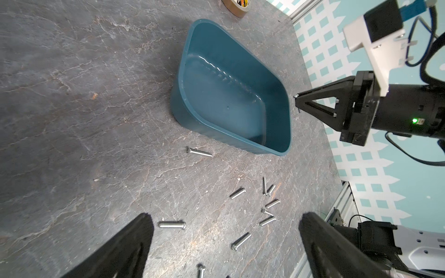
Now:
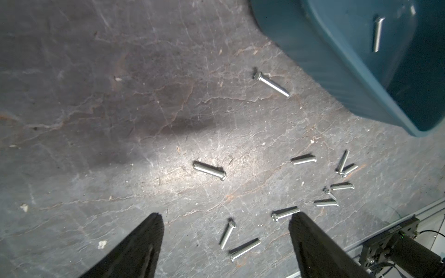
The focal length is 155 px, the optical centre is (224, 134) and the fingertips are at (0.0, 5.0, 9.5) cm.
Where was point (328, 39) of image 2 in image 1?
[214, 129]
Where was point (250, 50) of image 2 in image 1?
[181, 138]
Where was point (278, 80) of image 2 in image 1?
[203, 149]
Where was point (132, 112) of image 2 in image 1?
[107, 199]
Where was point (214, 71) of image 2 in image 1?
[161, 155]
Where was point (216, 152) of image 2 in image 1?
[174, 209]
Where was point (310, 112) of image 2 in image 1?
[230, 161]
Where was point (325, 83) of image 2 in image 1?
[229, 143]
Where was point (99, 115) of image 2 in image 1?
[81, 209]
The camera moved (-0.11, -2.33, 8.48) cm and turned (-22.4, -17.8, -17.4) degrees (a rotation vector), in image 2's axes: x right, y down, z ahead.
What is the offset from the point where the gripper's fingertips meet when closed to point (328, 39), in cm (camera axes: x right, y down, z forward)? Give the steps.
Match in image 1: (214, 129)
Lens distortion: small
With the camera's turn undone = (214, 129) rotated by (22.4, 17.8, 17.4) degrees = (277, 68)
Shift in x = 277 - 328 = -51 px
Pixels from centre = 277 - 224 = 53 px
Depth = (focal length * move right - pixels from centre * move ahead) / shift = (155 * (-0.11) - 53 * 8.48) / (-51) = (-17.05 - 449.44) / (-51) = -466.49 / (-51) = 9.1 cm
Right of the camera ≈ 6.2 cm
Down from the camera ≈ -5.3 cm
Offset = (right, down, depth) - fingertips = (6.2, -5.3, 9.1) - (0.0, 5.0, 9.5) = (6.2, -10.3, -0.4) cm
Between the fingers? no
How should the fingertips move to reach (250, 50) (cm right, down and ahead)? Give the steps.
Match in image 1: (181, 138)
Lens distortion: small, but non-square pixels can throw off triangulation
Depth by eye ≈ 13.6 cm
Right of the camera ≈ 2.3 cm
Down from the camera ≈ -6.9 cm
Offset = (right, down, depth) - fingertips = (2.3, -6.9, 13.6) - (0.0, 5.0, 9.5) = (2.3, -11.9, 4.1) cm
Between the fingers? no
